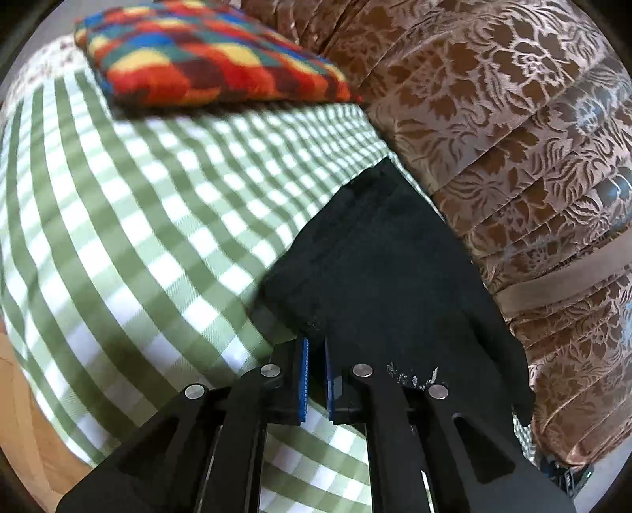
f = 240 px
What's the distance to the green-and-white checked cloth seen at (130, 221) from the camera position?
9.6 cm
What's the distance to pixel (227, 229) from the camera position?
13.9 cm
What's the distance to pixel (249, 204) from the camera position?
16.3 cm
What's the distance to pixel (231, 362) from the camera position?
10.7 cm
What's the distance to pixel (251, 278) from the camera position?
13.6 cm
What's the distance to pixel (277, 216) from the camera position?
17.7 cm
